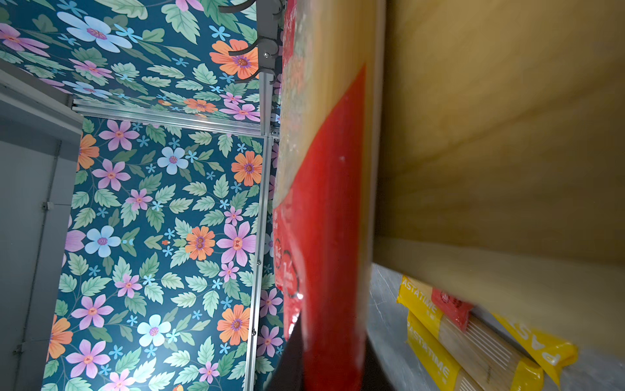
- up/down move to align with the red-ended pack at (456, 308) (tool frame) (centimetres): down by 27.1
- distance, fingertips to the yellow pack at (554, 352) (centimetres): 35.2
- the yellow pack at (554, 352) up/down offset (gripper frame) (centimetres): down by 19.9
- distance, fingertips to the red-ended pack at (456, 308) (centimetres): 40.9
